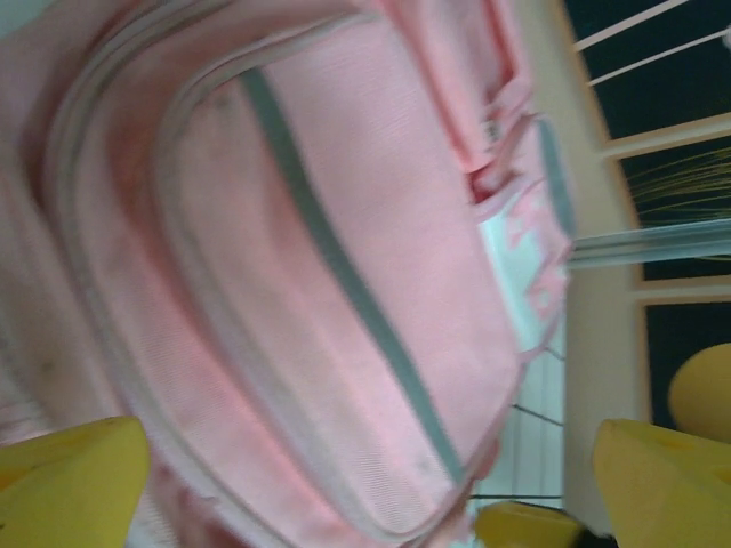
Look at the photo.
For alignment with the grey reflective strip @ (x=272, y=122), would you move the gripper left or right? Tell me briefly. -> I'd say left.
What's the along-axis gap between the gripper tips and the grey reflective strip @ (x=272, y=122)? No need to be exact. Tell me briefly. -> Roughly 4 in.
As seen by the hand camera, should the hand move up or down to line up on the grey reflective strip @ (x=272, y=122)? Tell me briefly. -> It's up.
